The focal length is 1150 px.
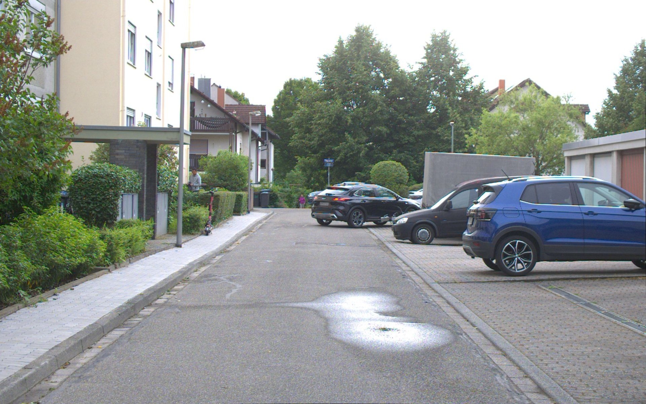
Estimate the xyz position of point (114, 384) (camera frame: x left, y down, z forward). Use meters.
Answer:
(1.58, 1.43, 8.86)

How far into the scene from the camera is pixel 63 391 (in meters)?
8.69

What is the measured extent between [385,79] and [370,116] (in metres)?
2.74

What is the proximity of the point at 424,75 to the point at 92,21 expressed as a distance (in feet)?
128

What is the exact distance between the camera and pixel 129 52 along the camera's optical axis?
117 ft

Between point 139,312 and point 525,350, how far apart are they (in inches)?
187

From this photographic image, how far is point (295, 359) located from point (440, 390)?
167 cm

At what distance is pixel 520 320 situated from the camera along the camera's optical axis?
12981mm

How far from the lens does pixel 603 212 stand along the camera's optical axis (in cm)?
1824

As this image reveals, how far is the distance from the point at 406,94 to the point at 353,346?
6103 centimetres

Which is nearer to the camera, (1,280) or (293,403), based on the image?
(293,403)

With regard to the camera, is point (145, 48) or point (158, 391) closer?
point (158, 391)

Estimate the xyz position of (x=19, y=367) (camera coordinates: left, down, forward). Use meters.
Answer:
(2.37, 1.32, 9.09)

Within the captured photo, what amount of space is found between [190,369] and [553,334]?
4.23 metres

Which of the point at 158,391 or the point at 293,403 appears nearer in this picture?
the point at 293,403

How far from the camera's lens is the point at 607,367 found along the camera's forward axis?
981cm

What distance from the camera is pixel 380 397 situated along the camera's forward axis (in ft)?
26.7

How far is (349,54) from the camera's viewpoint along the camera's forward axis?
71439 millimetres

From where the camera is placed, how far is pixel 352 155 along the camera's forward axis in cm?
6953

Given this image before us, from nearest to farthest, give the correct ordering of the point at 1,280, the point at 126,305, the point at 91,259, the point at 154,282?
1. the point at 1,280
2. the point at 126,305
3. the point at 91,259
4. the point at 154,282

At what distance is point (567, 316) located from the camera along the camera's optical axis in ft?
43.9

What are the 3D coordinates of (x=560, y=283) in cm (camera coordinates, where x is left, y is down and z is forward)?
(-365, 129, 1760)

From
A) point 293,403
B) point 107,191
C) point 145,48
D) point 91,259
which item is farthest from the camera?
point 145,48
